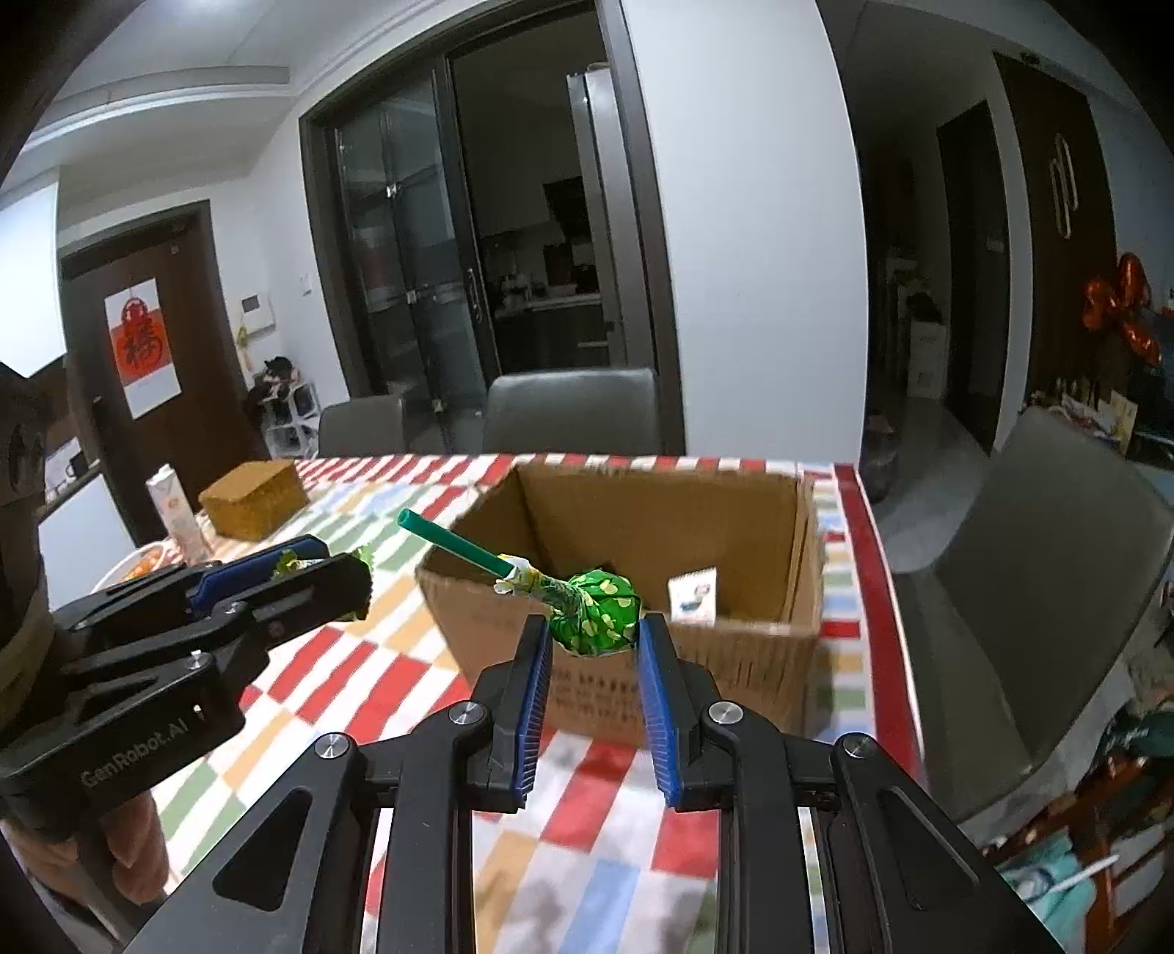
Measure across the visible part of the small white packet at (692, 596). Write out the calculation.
Real span: about 3.6 cm
Edge pixels: (669, 596), (715, 596)
Apparent span = 715 - 669 = 46 px
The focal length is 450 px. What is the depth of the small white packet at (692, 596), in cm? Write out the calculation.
Depth = focal length * real span / apparent span = 450 * 3.6 / 46 = 35.2 cm
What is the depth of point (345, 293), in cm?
174.4
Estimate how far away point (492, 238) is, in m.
3.468
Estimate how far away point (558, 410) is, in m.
0.856
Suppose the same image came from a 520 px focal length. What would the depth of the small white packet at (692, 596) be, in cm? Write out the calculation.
Depth = focal length * real span / apparent span = 520 * 3.6 / 46 = 40.7 cm
